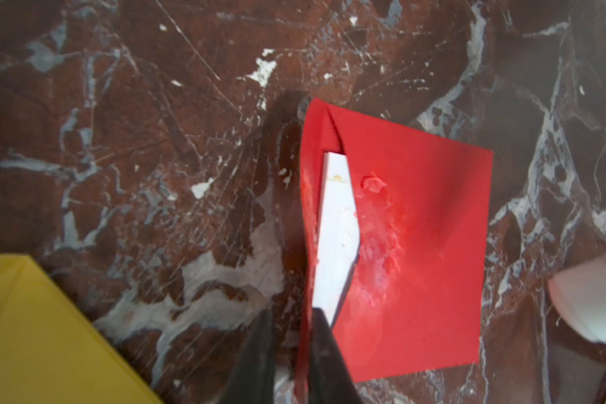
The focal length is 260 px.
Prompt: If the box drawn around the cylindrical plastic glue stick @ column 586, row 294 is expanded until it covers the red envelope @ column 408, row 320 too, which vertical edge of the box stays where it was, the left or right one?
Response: right

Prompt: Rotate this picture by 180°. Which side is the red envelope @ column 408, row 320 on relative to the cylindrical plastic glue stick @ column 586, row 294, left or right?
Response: right

